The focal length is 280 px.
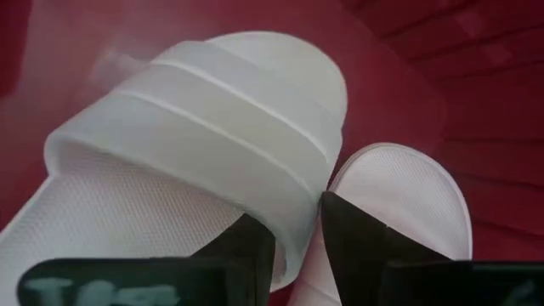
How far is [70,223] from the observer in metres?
0.11

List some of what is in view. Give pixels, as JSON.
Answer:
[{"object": "wide ribbed strap", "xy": [204, 135]}]

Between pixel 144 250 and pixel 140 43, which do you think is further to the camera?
pixel 140 43

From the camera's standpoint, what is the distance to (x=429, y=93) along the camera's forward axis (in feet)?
0.78

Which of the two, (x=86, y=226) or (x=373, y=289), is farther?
(x=86, y=226)

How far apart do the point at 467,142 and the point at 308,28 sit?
0.16 metres

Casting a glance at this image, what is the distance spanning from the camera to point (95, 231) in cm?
11.7

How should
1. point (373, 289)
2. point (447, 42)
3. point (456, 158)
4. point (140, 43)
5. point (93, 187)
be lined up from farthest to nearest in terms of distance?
point (456, 158) > point (447, 42) > point (140, 43) > point (93, 187) > point (373, 289)

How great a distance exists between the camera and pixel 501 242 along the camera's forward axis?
0.18 meters

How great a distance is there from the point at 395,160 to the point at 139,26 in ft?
0.58

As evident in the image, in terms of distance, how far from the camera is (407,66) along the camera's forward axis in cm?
22.4

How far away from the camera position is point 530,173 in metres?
0.18

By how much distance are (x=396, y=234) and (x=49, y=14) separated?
19.0cm

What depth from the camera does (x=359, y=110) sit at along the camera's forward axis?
21.6cm

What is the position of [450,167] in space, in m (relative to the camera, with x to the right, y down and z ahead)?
(0.149, 0.011, 0.228)

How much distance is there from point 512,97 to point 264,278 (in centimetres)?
22.8

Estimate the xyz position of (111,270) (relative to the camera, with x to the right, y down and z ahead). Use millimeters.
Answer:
(-21, 15, 35)

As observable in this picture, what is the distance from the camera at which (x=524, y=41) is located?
164 mm
